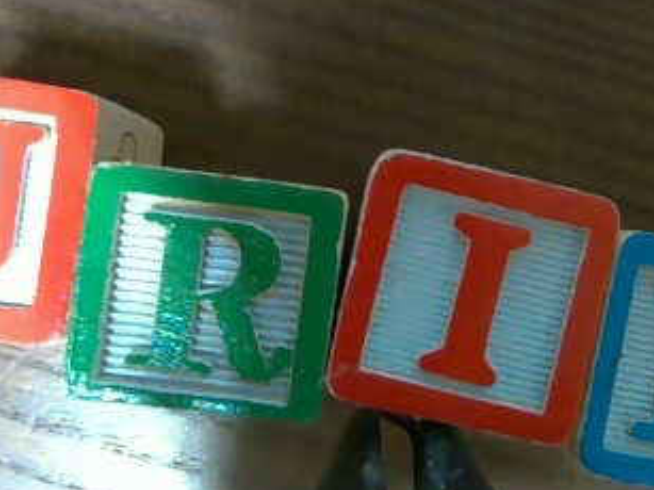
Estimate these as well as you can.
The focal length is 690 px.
Need depth of the surface at <71, 54> from the camera. I need it in centimeters. 11.2 cm
Need depth of the surface at <188, 116> from the camera. I need it in centimeters. 11.2 cm
Need depth of the surface at <62, 158> from the camera. I need it in centimeters. 8.2 cm
